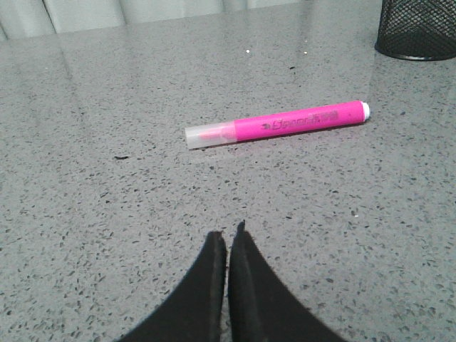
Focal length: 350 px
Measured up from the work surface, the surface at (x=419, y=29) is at 1 inch.
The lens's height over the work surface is 5 inches.
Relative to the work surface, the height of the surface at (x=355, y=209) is 0 inches.
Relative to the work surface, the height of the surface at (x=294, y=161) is 0 inches.
